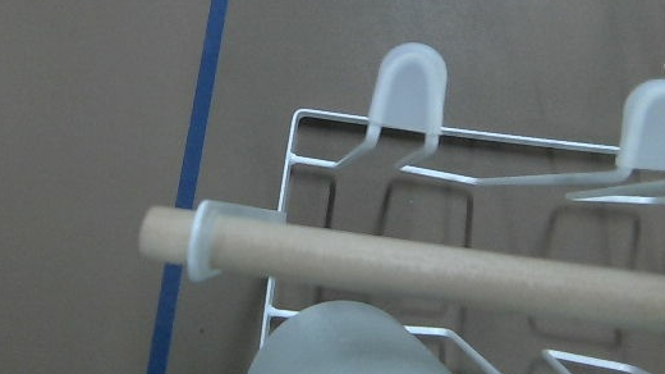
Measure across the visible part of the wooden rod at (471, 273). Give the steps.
Real size ≈ 1.3 cm
Edges: (468, 305), (475, 250)
Apparent size = √((475 − 468)² + (305 − 250)²) = 55 px
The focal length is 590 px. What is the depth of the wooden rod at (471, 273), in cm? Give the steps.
Distance from the camera = focal length × real size ÷ apparent size = 590 × 1.3 ÷ 55 = 13.9 cm
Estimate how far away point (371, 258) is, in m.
0.14
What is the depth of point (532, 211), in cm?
30.8
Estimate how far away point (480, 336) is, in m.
0.30
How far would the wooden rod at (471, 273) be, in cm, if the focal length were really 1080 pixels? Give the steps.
Distance from the camera = focal length × real size ÷ apparent size = 1080 × 1.3 ÷ 55 = 25.5 cm
